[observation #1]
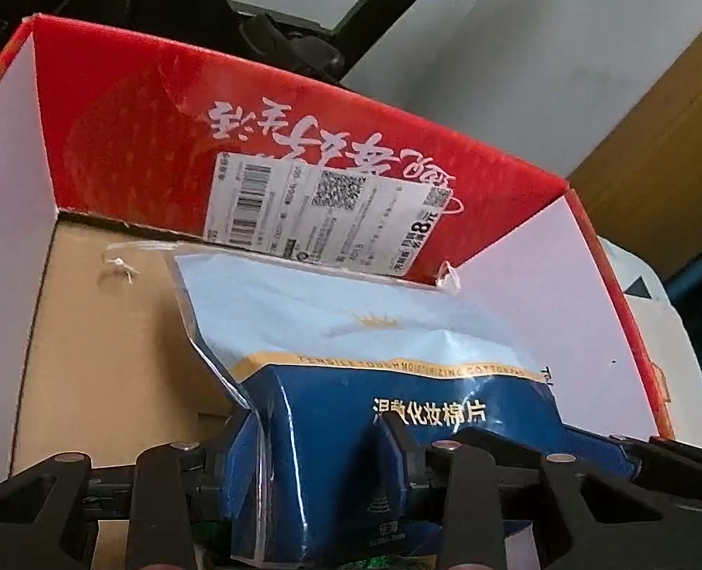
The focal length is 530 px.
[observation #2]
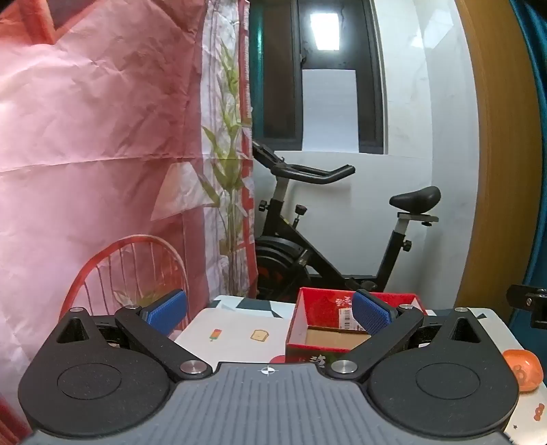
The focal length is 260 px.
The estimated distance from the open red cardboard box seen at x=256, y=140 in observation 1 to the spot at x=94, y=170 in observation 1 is 0.083 meters.
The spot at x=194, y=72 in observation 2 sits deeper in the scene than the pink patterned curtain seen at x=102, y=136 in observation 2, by 0.224 meters.
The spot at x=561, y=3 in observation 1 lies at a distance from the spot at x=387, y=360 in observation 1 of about 0.838 meters.
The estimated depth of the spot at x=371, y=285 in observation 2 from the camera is 0.940 meters.
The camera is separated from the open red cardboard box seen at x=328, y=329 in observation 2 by 0.615 meters.
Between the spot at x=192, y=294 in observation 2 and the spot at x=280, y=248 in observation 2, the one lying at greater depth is the spot at x=280, y=248 in observation 2.
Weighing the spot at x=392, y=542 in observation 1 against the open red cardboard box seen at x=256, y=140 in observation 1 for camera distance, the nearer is the spot at x=392, y=542 in observation 1.
